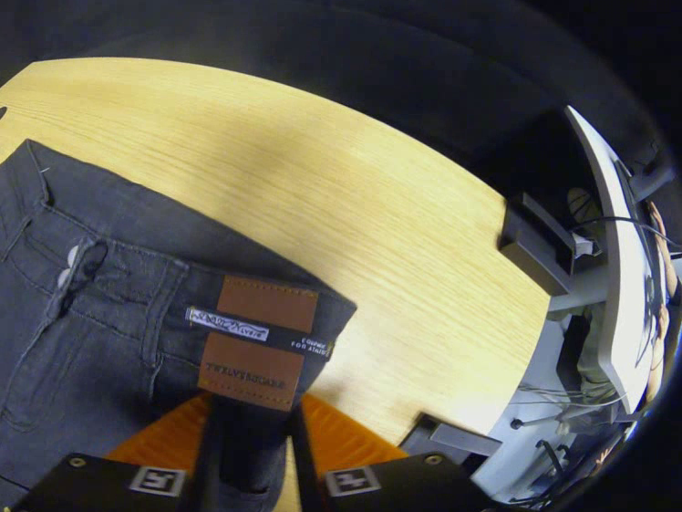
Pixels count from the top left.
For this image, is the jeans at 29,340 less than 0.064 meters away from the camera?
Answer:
no
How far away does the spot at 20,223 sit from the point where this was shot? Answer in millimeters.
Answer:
roughly 110 millimeters
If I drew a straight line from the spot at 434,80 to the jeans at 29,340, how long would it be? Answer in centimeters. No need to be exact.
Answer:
roughly 70 centimeters
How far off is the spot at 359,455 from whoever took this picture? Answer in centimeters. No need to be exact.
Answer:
roughly 8 centimeters
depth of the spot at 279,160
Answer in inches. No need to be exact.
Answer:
roughly 7 inches
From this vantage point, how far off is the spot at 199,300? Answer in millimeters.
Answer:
roughly 121 millimeters
